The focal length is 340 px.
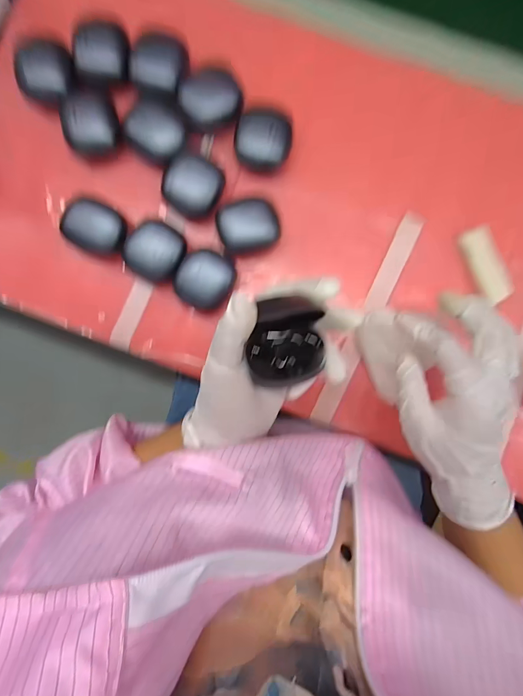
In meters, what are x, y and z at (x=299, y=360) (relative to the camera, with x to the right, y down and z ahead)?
(0.026, 0.008, 0.237)

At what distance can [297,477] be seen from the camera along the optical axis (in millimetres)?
245

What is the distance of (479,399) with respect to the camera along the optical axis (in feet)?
0.751

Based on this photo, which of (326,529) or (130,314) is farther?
(130,314)

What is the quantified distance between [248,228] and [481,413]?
0.228 metres

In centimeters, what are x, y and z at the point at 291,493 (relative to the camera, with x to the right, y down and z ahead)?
(2.0, 10.0, 23.5)

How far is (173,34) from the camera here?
308 mm

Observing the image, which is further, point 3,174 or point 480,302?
point 3,174

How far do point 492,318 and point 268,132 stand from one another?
0.234 meters

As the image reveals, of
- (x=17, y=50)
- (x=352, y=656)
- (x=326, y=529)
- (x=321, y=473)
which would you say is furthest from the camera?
(x=17, y=50)

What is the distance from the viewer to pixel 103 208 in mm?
310

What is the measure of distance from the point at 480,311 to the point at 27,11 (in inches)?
18.46

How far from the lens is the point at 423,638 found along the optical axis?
0.647 ft

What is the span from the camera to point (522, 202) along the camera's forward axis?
316 millimetres

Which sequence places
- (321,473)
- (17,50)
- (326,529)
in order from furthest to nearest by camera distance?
(17,50) > (321,473) > (326,529)

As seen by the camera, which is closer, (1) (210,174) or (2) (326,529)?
(2) (326,529)

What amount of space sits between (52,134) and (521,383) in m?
0.493

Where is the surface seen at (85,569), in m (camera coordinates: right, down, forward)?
(-0.080, 0.101, 0.157)

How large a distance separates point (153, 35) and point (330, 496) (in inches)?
16.63

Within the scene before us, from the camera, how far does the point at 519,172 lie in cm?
31.7

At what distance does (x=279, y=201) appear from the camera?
12.66 inches

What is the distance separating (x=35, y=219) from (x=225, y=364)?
271 mm

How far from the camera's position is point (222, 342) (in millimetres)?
201
